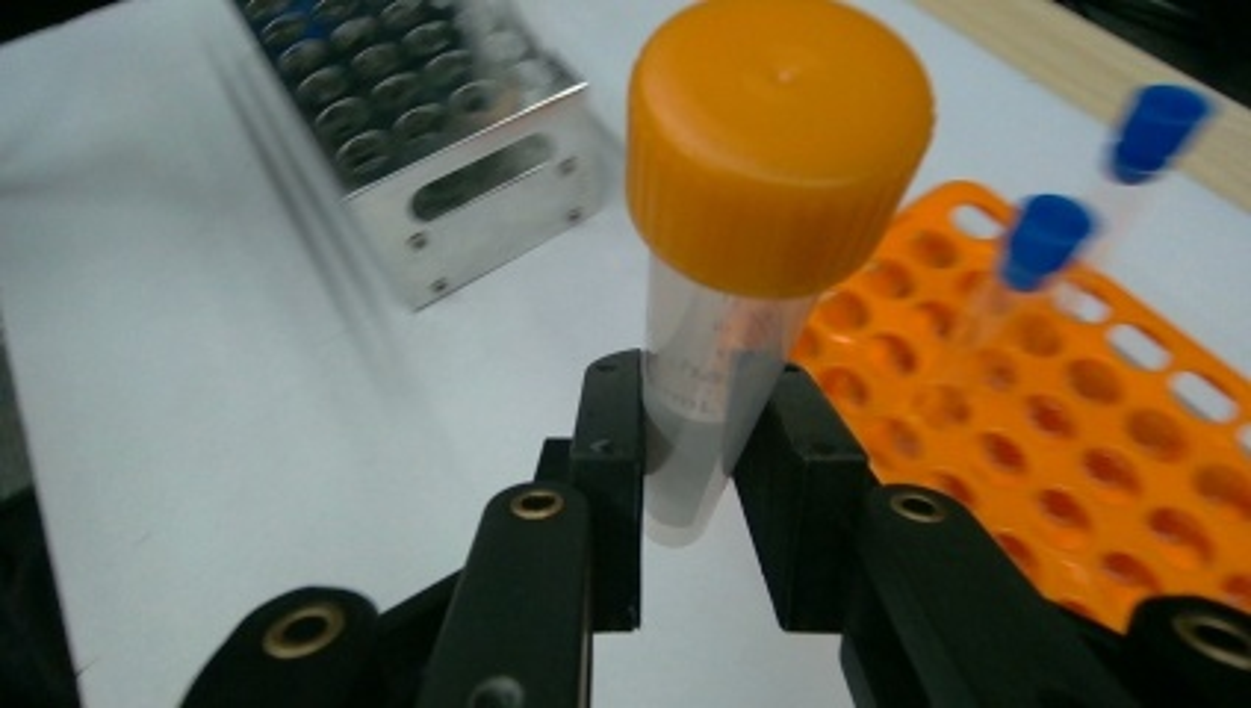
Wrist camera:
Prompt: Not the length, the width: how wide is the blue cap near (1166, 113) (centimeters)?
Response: 1.5 centimetres.

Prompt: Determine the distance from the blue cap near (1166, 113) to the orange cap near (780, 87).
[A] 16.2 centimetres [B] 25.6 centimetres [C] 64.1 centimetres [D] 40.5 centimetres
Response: A

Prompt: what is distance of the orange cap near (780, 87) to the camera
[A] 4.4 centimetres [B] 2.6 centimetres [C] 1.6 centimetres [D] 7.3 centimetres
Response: A

